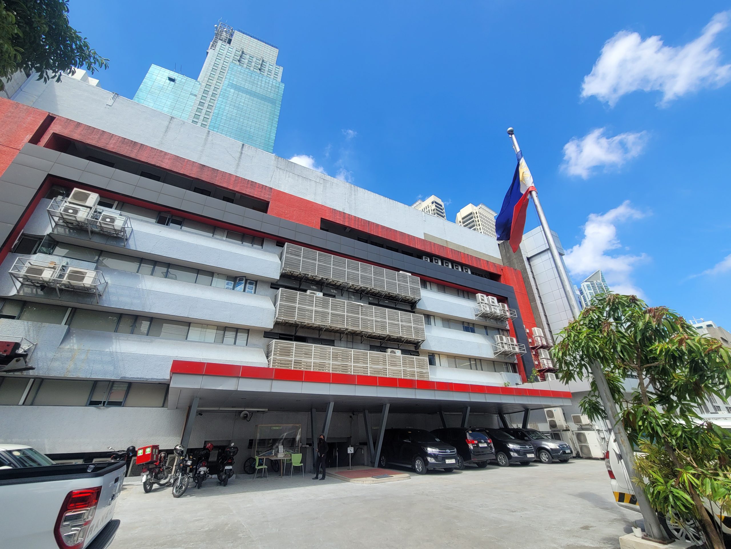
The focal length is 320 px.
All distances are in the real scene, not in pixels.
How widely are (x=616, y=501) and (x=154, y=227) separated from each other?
785 inches

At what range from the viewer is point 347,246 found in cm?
2145

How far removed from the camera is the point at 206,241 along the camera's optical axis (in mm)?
17547

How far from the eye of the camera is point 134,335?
14445 mm

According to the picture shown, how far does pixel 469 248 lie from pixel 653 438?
26302 millimetres

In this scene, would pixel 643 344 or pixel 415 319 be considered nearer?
pixel 643 344

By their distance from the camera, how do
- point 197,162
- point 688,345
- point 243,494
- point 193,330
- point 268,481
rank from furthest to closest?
point 197,162
point 193,330
point 268,481
point 243,494
point 688,345

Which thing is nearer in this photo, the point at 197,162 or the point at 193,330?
the point at 193,330

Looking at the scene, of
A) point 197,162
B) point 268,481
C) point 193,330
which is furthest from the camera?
point 197,162

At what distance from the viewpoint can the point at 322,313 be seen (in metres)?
18.1

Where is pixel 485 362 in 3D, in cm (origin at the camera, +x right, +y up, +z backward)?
(951, -699, -2520)

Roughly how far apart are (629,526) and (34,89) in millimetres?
28540

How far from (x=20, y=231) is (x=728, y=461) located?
73.0 ft

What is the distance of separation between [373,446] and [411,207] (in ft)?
63.9

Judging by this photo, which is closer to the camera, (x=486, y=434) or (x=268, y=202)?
(x=486, y=434)

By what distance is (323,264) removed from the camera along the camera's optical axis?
19.5 metres

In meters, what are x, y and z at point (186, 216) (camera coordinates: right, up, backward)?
(-10.09, 3.27, -17.84)

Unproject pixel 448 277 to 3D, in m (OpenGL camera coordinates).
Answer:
(6.65, -0.24, -25.52)

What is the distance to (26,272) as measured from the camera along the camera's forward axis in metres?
12.4

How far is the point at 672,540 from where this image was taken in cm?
461

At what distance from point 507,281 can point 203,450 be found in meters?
26.9

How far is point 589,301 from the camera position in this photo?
590cm

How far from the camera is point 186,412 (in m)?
14.6
